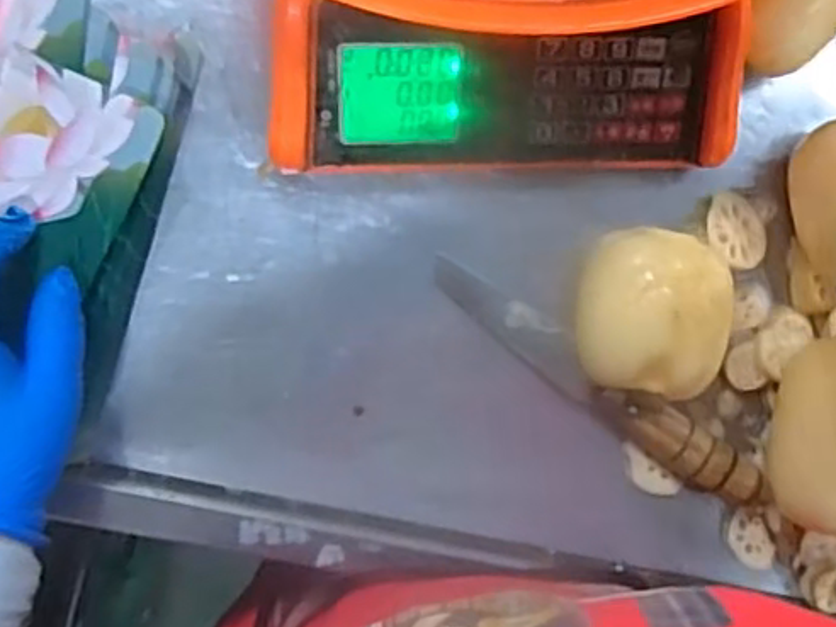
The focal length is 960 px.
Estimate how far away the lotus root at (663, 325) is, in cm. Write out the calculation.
Opposite edges: (654, 227), (654, 396)
Actual span parallel to the image plane: about 8.7 cm
Apparent span = 396 - 227 = 169 px
Distance from the camera = focal length * actual span / apparent span = 960 * 8.7 / 169 = 49.4 cm
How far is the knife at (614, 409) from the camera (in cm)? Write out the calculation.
Opposite edges: (435, 279), (768, 505)
Actual span parallel to the image plane: about 21.2 cm
Apparent span = sqrt((768 - 435)^2 + (505 - 279)^2) = 402 px
Distance from the camera = focal length * actual span / apparent span = 960 * 21.2 / 402 = 50.6 cm
